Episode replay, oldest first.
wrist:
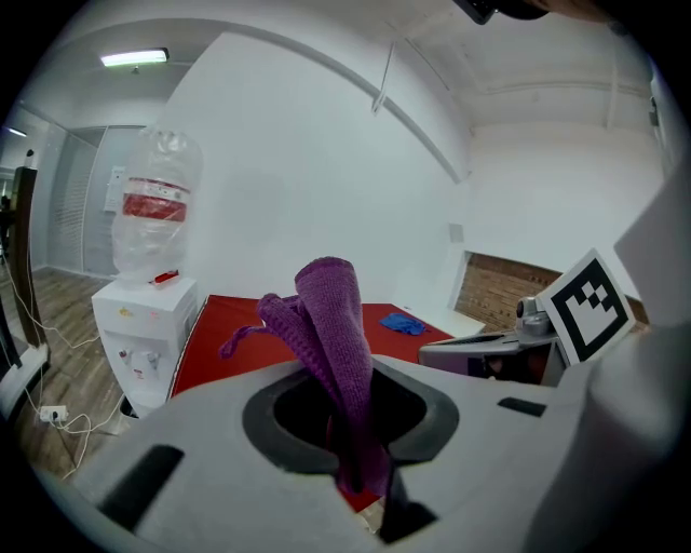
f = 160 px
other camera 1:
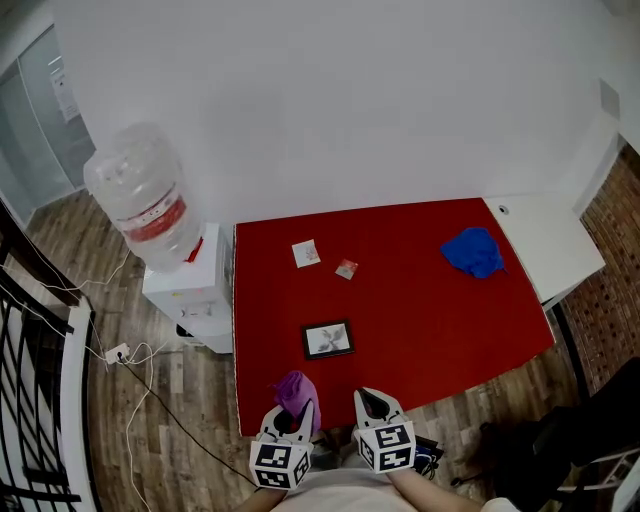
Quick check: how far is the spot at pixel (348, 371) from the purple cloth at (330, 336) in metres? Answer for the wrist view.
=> 0.019 m
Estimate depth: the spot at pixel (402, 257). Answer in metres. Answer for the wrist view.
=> 1.214 m
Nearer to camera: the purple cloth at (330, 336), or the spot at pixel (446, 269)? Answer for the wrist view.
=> The purple cloth at (330, 336)
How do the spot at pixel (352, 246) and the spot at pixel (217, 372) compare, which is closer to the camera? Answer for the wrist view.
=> The spot at pixel (217, 372)
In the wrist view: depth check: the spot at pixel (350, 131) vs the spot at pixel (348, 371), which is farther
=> The spot at pixel (350, 131)
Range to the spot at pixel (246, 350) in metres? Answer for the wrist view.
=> 0.396 m
